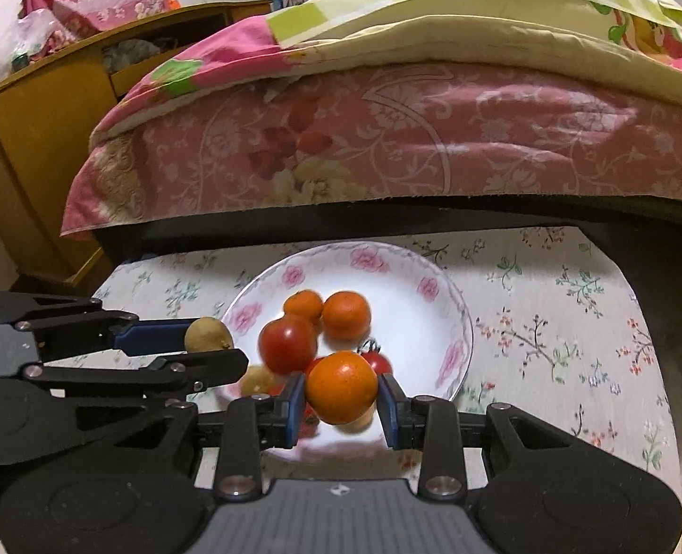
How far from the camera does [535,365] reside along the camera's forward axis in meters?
0.217

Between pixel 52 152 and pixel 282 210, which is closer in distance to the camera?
pixel 282 210

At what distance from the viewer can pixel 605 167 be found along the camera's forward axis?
218 millimetres

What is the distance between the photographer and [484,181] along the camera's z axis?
0.260 metres

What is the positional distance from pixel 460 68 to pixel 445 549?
11.85 inches

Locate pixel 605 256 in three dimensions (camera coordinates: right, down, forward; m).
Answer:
(0.236, -0.022, 0.250)

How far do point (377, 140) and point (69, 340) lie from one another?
25.6 cm

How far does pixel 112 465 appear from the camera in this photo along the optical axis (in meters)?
0.051

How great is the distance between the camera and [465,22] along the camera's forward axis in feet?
0.676

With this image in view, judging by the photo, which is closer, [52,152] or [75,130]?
[52,152]

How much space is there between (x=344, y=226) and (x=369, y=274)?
0.060 metres

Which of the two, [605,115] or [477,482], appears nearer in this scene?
[477,482]

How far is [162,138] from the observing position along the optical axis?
33.0 centimetres

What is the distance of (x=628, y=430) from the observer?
0.160 meters

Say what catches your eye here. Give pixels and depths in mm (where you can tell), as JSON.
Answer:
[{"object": "yellow wooden cabinet", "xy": [39, 161]}, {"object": "flowered cloth", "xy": [549, 312], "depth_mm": 244}, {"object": "orange mandarin", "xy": [342, 387], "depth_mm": 128}]

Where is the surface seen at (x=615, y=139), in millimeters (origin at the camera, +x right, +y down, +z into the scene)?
(219, -115, 202)

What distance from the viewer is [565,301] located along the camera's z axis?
0.808 ft

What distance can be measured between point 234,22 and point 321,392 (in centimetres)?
147.1
